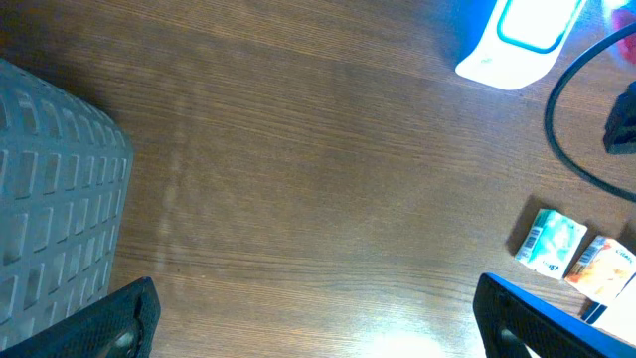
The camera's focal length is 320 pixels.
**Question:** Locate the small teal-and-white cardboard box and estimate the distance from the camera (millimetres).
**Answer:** 551,240, 398 millimetres

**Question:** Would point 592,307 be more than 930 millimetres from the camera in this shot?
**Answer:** no

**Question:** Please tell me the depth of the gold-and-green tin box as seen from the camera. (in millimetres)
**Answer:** not in the image

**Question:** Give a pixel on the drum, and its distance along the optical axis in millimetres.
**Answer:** not in view

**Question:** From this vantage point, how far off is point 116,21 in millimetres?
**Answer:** 362 millimetres

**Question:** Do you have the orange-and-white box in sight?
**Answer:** yes

